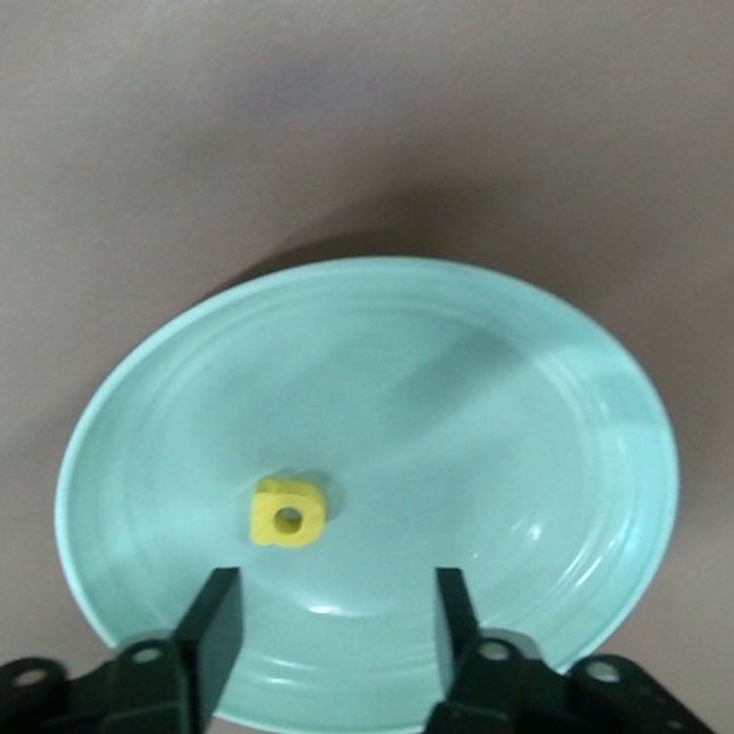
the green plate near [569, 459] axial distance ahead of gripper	0.041 meters.
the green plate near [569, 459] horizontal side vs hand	Right.
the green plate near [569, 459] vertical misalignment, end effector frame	Up: 0.029 meters.
